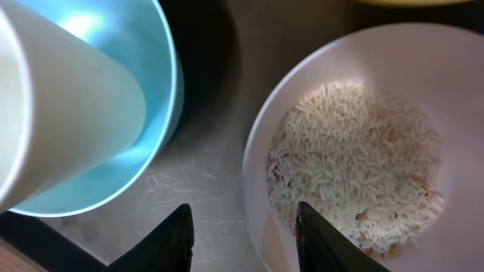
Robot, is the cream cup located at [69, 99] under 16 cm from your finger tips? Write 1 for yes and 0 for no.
1
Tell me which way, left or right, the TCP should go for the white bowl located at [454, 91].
I'd say right.
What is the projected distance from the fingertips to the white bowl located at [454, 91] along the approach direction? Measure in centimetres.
About 4.4 cm along the axis.
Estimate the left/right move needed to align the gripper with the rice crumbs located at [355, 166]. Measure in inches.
2.5 in right to line up with the rice crumbs located at [355, 166].
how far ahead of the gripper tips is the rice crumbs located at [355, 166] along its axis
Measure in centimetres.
It's 4.2 cm.
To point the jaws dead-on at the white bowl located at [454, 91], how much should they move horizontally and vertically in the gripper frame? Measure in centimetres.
The in-plane displacement from the gripper axis to the white bowl located at [454, 91] amounts to 10.3 cm right and 4.2 cm up.
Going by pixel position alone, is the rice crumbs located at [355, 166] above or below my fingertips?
In the camera image, the rice crumbs located at [355, 166] is above the fingertips.
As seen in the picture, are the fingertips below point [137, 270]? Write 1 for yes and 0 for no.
0.
